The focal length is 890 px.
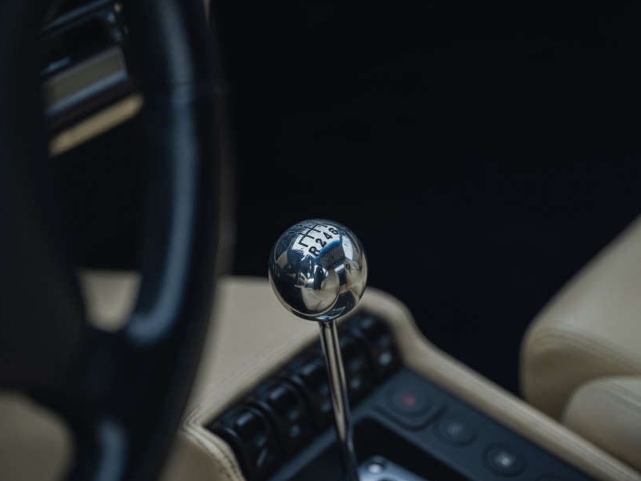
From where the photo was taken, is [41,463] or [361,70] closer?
[41,463]

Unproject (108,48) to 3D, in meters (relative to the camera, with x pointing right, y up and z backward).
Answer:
(-0.20, 0.18, -0.82)

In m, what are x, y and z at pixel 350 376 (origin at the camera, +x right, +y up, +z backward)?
(0.03, -0.12, -0.79)

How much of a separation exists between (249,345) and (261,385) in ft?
0.15

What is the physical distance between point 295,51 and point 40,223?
4.29ft

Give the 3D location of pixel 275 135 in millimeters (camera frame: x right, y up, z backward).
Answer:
(-87, 204, -1719)

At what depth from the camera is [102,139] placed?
1.05 metres

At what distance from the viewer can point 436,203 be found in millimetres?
1719

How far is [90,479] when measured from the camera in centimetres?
42

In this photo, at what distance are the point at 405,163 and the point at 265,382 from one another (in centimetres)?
107

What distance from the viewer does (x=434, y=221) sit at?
1676 millimetres

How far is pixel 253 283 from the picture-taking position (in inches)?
34.4

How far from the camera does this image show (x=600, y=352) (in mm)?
805

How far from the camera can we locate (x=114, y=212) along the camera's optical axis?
126cm

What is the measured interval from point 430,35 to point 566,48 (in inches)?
10.7

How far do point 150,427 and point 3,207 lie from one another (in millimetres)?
134

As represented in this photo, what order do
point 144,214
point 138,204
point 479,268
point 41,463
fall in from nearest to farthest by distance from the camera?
point 144,214, point 41,463, point 138,204, point 479,268

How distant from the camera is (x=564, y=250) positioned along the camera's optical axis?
62.8 inches

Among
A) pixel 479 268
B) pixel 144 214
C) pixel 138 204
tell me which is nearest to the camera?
pixel 144 214

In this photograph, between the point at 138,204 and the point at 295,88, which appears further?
the point at 295,88

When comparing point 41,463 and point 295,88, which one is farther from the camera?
point 295,88

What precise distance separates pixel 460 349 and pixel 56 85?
2.84ft

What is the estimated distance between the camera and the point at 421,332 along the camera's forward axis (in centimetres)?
146
